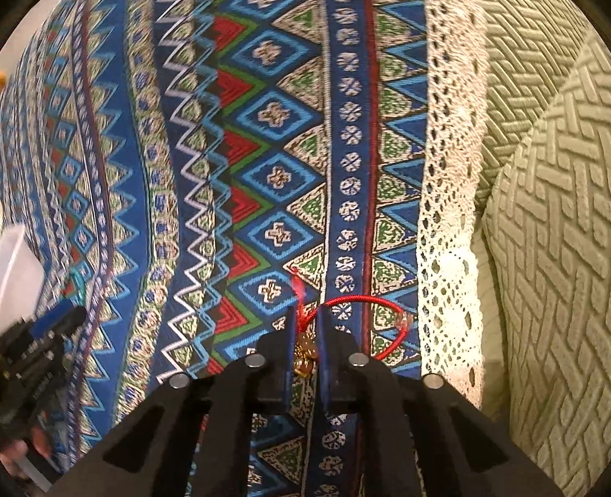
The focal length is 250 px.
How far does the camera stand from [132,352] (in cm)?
11.9

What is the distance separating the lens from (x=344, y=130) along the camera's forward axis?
0.11 m

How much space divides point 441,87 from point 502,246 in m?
0.09

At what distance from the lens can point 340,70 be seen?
0.318ft

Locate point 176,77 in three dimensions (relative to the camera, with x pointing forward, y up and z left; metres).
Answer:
(0.101, 0.099, 0.074)

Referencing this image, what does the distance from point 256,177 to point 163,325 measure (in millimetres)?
107

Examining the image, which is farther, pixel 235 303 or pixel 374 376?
pixel 235 303

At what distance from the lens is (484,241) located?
0.12m

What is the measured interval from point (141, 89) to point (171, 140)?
0.151 feet

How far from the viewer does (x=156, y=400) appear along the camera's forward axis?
5.3cm

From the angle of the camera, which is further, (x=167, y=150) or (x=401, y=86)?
(x=167, y=150)

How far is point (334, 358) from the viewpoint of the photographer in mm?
80

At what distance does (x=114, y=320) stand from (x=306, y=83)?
0.20 metres

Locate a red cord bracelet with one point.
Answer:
[359, 311]

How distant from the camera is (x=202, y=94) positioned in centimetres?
10.8

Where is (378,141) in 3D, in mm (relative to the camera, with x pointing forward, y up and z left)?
(114, 55, -38)

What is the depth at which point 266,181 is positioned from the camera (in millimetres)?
133

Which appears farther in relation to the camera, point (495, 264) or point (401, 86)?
point (495, 264)
